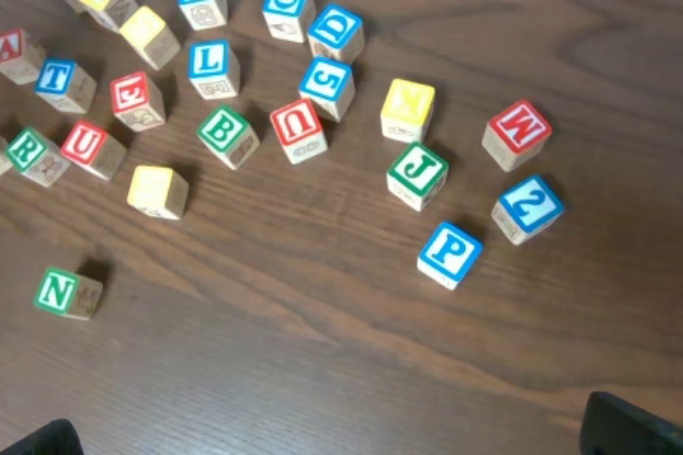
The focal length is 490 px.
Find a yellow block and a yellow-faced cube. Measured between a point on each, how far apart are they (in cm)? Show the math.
Yellow block: at (407, 108), depth ~ 33.4 cm
Yellow-faced cube: at (159, 188), depth ~ 35.3 cm
Offset in the image plane ~ 18.2 cm
Depth offset = 35.3 - 33.4 = 1.9 cm
Straight-line distance = sqrt(offset in the image plane**2 + depth offset**2) = sqrt(18.2**2 + 1.9**2) = 18.3 cm
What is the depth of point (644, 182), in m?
0.326
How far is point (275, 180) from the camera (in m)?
0.372
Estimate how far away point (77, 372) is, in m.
0.368
